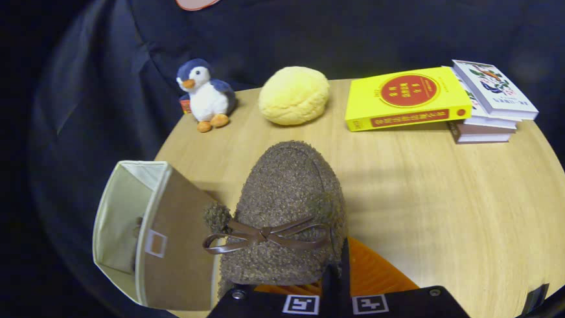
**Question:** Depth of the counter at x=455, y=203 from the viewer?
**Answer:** ~26.4 centimetres

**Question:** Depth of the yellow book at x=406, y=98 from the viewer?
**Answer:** ~37.1 centimetres

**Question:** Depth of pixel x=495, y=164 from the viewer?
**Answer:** ~26.0 centimetres

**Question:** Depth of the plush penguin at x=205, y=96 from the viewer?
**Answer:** ~55.9 centimetres

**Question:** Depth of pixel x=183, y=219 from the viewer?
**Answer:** ~29.4 centimetres

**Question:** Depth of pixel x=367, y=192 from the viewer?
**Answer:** ~34.4 centimetres

